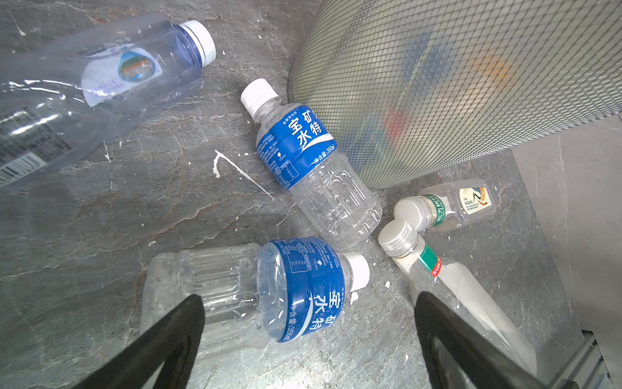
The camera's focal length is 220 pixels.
* **axial distance tip to the white cap @ (195, 29):** 15.7 cm
* **the blue-labelled bottle @ (301, 156) offset left or right of the jaws:** 0.6 cm to the left
* **tool tip to the blue-labelled bottle @ (301, 156) along axis:** 10.8 cm
* **alignment offset from the gripper's centerline to the white cap @ (195, 29):** 9.4 cm to the left, then 11.5 cm up
* **Hand cam up/down from the tool axis for the blue-labelled bottle @ (301, 156):** up
